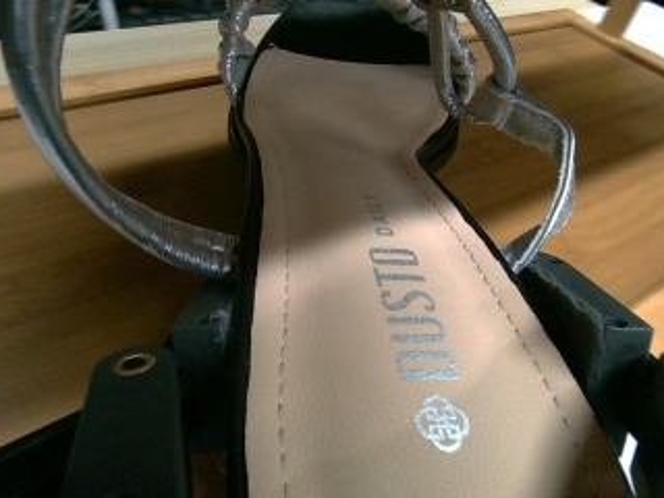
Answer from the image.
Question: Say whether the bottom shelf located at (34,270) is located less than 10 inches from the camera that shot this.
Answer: Yep

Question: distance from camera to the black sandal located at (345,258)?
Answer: 3.5 inches

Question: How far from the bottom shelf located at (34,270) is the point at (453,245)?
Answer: 5.2 inches

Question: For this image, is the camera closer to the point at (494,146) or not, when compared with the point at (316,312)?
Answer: Nope

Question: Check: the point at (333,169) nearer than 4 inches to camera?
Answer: Nope

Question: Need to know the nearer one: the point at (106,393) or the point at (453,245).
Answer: The point at (106,393)

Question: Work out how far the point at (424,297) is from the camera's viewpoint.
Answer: 3.2 inches

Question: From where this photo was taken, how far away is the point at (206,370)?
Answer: 3.0 inches

